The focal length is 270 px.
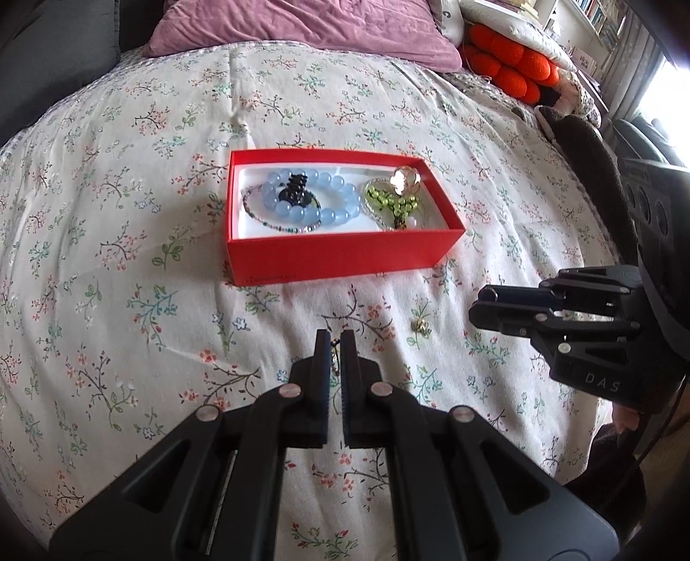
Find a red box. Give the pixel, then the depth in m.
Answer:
(345, 259), 0.189 m

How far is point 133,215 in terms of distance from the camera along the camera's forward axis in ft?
0.636

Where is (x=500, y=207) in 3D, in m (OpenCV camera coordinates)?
(0.227, -0.087, 0.302)

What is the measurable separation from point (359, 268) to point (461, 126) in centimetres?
38.4

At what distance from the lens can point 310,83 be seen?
30.9 cm

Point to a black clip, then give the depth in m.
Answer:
[296,190], 0.182 m

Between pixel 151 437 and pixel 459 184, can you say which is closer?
pixel 151 437

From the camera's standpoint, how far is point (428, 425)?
0.214 ft

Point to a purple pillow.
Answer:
[301,26]

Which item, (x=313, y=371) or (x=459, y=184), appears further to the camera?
(x=459, y=184)

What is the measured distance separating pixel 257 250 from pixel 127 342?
0.407ft

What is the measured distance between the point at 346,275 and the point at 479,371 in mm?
147

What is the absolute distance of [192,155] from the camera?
0.233 m

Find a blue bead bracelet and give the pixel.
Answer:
[275,202]

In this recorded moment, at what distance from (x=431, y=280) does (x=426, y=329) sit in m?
0.047

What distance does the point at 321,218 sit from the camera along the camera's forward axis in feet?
0.613

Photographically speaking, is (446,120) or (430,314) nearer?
(430,314)

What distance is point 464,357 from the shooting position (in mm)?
202

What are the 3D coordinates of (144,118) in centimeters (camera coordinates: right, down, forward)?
(-24.9, -20.1, 24.0)

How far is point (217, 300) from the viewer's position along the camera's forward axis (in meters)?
0.177

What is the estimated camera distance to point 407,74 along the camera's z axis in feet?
1.309
